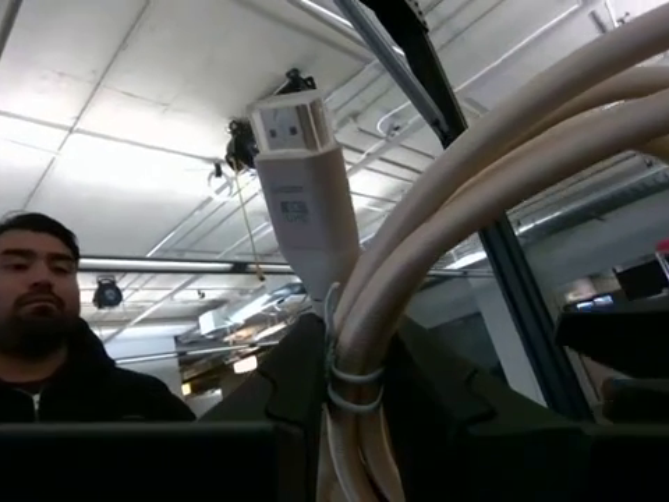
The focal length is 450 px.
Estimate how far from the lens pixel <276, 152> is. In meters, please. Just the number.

0.119

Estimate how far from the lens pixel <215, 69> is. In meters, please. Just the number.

2.443

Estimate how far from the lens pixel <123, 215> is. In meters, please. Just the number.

3.397

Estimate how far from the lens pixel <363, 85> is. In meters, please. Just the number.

2.907

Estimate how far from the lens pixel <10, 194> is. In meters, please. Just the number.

2.852

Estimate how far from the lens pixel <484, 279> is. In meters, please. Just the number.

5.118

